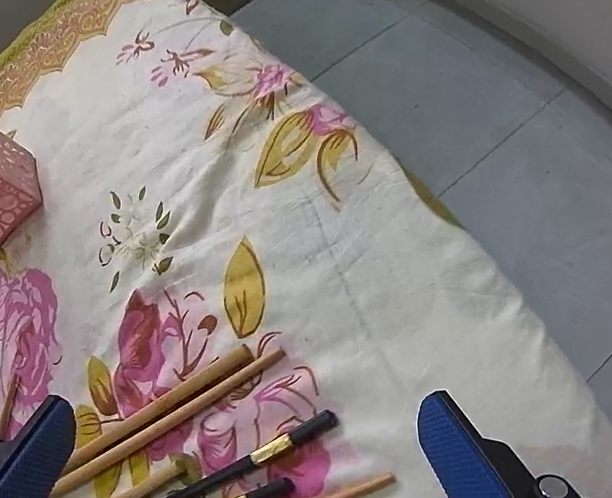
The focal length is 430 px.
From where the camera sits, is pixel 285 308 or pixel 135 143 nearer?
pixel 285 308

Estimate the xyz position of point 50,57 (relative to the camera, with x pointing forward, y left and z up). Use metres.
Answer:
(0.389, 0.280, 0.228)

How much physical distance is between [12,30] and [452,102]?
3.375 feet

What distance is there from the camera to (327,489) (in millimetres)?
163

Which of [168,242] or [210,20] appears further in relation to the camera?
[210,20]

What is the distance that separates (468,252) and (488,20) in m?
0.600

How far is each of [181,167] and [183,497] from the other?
0.191m

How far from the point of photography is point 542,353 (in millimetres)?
158

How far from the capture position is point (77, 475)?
19.4 cm

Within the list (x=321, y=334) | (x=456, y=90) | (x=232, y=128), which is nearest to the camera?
(x=321, y=334)

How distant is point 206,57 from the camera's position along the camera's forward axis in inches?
11.67

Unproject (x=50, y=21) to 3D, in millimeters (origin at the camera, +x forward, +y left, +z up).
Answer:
(419, 313, 303)

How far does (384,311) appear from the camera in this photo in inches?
7.31

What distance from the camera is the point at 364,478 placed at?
16.0 cm

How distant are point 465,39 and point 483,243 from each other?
1.208ft

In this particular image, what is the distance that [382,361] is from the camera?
0.178 metres

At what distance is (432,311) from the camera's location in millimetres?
180

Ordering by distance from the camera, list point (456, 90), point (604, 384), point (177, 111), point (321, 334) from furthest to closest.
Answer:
point (456, 90) > point (604, 384) > point (177, 111) > point (321, 334)

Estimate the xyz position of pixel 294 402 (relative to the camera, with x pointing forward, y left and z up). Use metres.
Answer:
(0.183, 0.004, -0.068)

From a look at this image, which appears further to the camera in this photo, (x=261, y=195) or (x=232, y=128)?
(x=232, y=128)

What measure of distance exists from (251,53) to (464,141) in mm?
381

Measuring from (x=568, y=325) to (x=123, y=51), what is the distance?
558 millimetres

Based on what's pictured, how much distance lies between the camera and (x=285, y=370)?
18.9 centimetres
